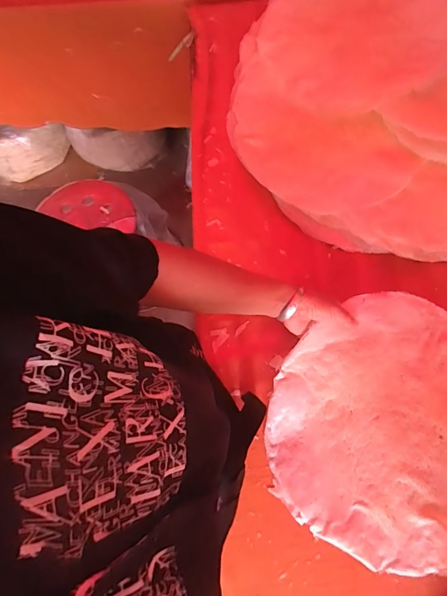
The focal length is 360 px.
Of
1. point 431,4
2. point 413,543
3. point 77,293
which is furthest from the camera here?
point 431,4

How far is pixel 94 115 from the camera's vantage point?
1070 mm

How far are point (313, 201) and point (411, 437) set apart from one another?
1.260ft

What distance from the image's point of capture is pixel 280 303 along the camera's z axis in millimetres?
479

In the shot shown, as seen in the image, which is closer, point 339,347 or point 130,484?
point 130,484

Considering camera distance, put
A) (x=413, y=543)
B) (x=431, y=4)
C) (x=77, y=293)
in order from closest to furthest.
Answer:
(x=77, y=293), (x=413, y=543), (x=431, y=4)

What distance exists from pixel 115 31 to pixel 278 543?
3.400 ft

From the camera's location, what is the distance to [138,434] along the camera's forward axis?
271 millimetres

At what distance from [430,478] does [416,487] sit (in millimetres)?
23

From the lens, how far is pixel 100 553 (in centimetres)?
22.6

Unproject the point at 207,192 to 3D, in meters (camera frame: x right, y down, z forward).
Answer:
(-0.023, -0.193, 0.624)

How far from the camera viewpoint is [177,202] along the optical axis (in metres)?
1.45

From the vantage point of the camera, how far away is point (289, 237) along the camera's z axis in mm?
583

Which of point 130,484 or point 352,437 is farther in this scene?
point 352,437

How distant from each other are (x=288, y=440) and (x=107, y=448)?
340 mm

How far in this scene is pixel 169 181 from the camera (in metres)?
1.43

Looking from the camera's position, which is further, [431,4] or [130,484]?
[431,4]

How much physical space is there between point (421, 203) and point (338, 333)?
0.840ft

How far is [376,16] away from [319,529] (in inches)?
32.71

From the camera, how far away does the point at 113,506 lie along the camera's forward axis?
24.1 centimetres

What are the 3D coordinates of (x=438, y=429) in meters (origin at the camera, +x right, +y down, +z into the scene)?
(0.309, 0.183, 0.490)

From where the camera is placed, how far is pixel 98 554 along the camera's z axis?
225 millimetres

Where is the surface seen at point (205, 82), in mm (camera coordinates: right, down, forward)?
(-32, -418, 652)
